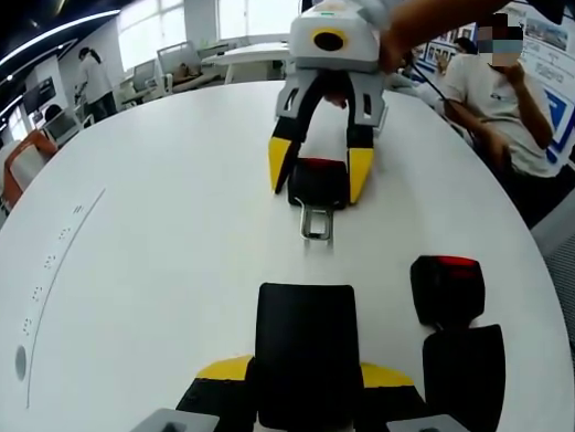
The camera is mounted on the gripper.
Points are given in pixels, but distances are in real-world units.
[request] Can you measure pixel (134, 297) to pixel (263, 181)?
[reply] About 15.3 centimetres.
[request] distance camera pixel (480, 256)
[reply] Looks like 16.0 centimetres.
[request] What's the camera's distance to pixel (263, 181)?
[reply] 22.5 centimetres, roughly.
